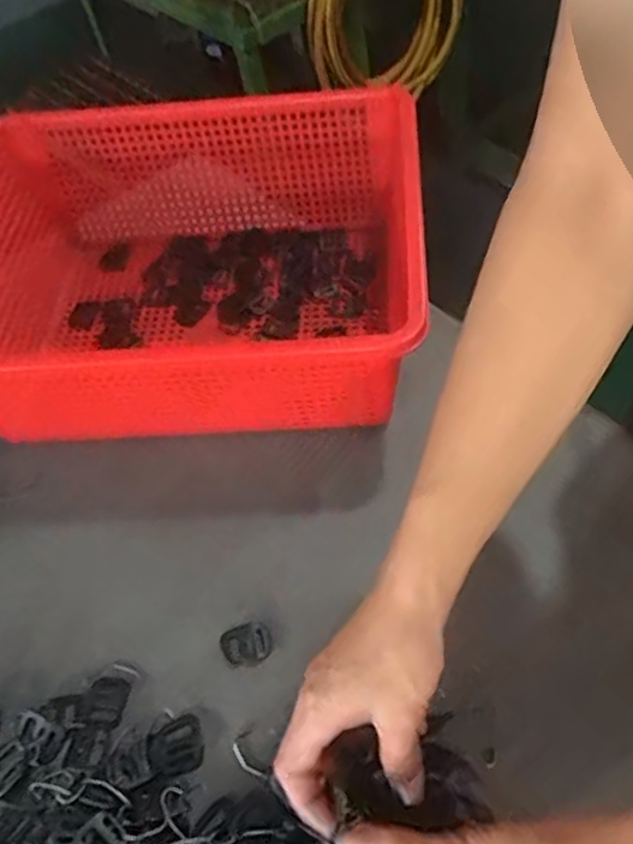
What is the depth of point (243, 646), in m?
0.48
